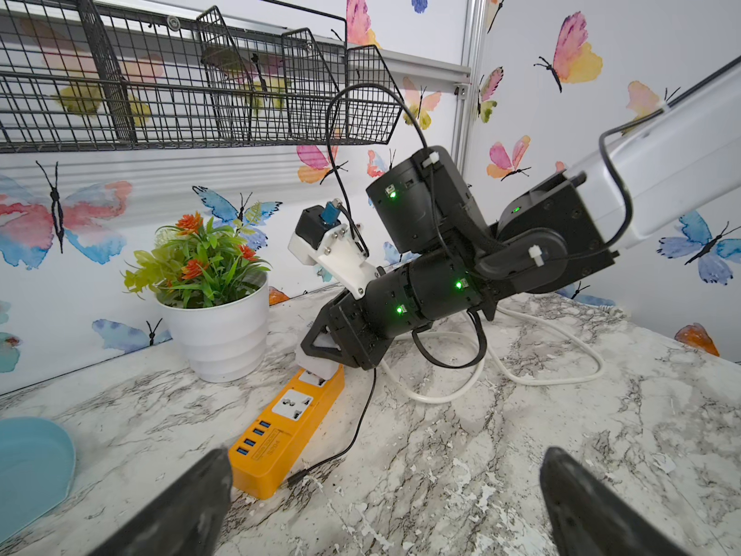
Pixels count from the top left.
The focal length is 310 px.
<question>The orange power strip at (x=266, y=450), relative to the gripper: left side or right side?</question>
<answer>left</answer>
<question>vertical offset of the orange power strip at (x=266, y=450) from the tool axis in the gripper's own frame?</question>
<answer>down 18 cm</answer>
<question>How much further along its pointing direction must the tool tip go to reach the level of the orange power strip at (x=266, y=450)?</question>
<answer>13 cm</answer>
